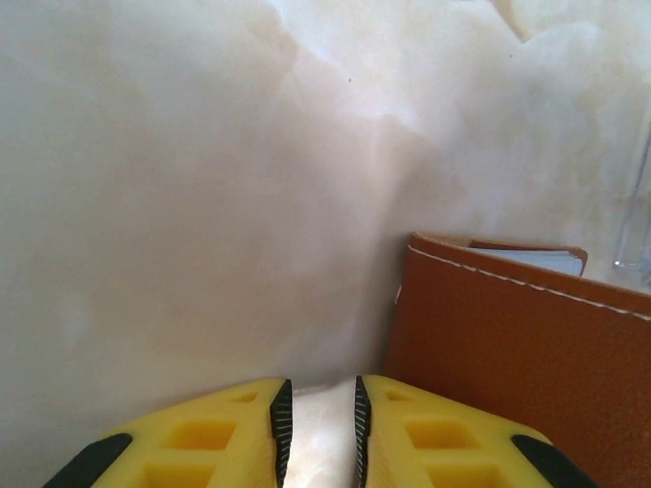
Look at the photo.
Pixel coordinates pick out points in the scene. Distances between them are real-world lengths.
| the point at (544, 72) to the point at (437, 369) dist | 0.08 m |
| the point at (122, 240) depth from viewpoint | 0.07 m |
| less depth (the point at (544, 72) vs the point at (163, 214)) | the point at (163, 214) |
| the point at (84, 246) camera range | 0.06 m |
